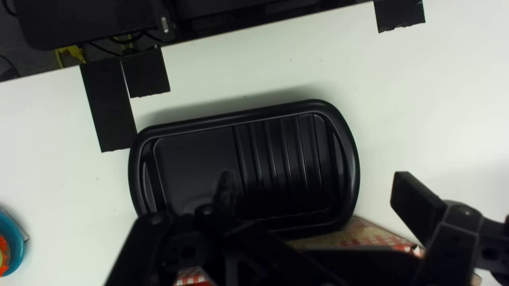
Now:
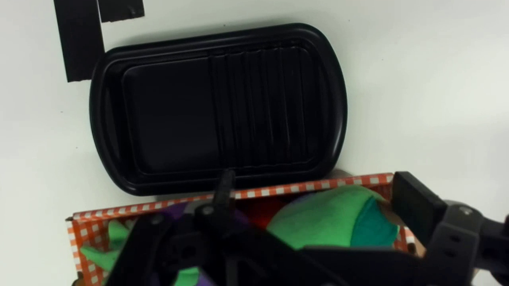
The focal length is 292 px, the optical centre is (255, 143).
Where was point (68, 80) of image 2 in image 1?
[102, 150]
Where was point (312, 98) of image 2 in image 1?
[326, 156]
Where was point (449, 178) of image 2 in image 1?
hidden
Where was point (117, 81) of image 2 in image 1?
[149, 152]
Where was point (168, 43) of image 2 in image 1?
[197, 120]
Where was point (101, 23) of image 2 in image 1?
[130, 99]
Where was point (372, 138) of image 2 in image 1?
[380, 187]
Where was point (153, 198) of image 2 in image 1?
hidden
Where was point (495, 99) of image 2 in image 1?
[483, 149]
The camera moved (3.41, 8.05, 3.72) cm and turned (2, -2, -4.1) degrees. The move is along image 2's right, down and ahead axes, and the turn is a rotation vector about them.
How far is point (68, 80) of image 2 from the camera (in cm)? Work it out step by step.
Match in image 1: (102, 150)
Lens distortion: small
Corrected for the turn = (102, 150) rotated by (-2, 2, 4.1) degrees = (114, 150)
Parallax in y = 150 - 80 = 70 px
Pixels from centre = 150 - 143 = 7 px
Depth = (focal length * move down - pixels from centre * move ahead) / parallax = (292 * 8.05 - 7 * 3.72) / 70 = (2350.6 - 26.04) / 70 = 2324.56 / 70 = 33.2 cm
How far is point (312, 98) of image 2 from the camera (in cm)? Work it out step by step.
Match in image 1: (326, 156)
Lens distortion: small
Corrected for the turn = (326, 156) rotated by (-2, 2, 4.1) degrees = (336, 172)
Parallax in y = 172 - 98 = 74 px
Pixels from centre = 172 - 143 = 29 px
Depth = (focal length * move down - pixels from centre * move ahead) / parallax = (292 * 8.05 - 29 * 3.72) / 74 = (2350.6 - 107.88) / 74 = 2242.72 / 74 = 30.3 cm
